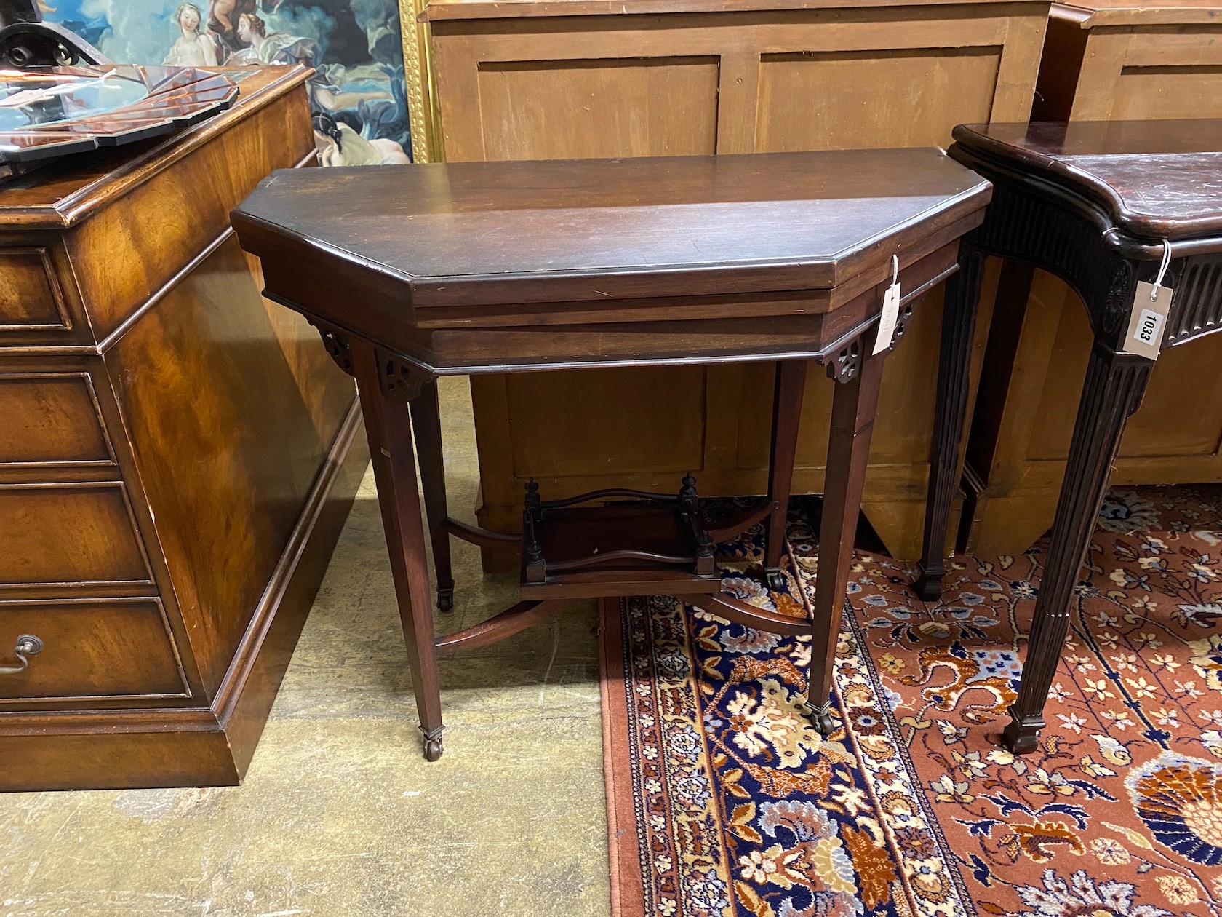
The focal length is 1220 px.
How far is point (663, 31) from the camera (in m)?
1.678
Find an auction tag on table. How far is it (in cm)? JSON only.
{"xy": [1148, 319], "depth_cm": 137.4}
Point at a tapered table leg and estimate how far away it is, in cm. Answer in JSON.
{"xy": [404, 534], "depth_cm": 152.4}
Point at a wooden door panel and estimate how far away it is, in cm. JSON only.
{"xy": [873, 97], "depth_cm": 174.6}
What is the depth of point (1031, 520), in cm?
209.6
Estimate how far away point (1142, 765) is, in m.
1.665
